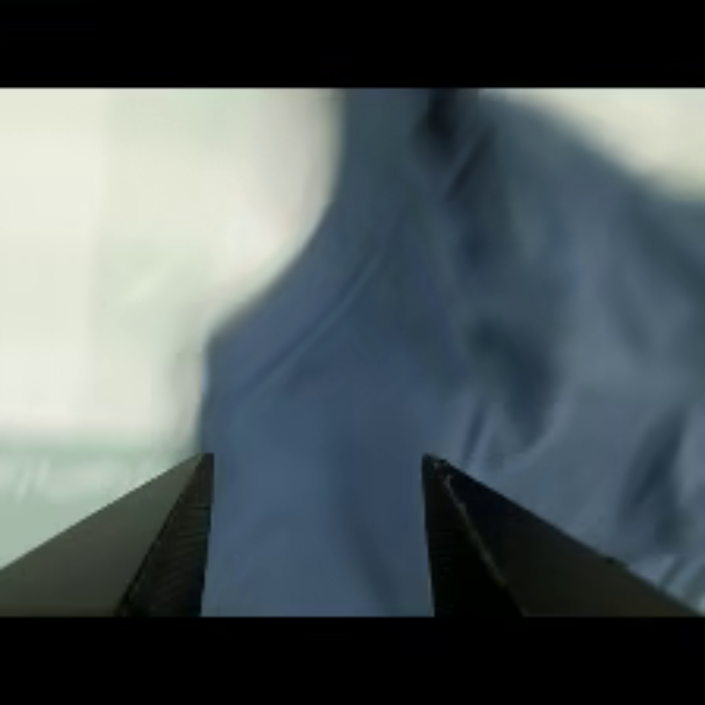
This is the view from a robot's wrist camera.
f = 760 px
> depth from camera for the spot at pixel column 439, row 140
It's roughly 28 cm from the lens.
> depth from camera for the spot at pixel column 303, row 310
It's roughly 28 cm from the lens.
> depth from camera for the spot at pixel column 423, row 171
It's roughly 29 cm from the lens.
> depth from camera for the spot at pixel column 215, row 287
It's roughly 27 cm from the lens.
> depth from camera for the spot at pixel column 259, row 467
It's roughly 30 cm from the lens.
> depth from camera for the spot at pixel column 649, row 530
It's roughly 42 cm from the lens.
> What's the range from the camera to the spot at pixel column 344, row 215?
Around 28 cm.
> Roughly how far is the spot at pixel column 423, row 171 from the spot at pixel column 303, row 310 in the actual scene?
They're about 7 cm apart.
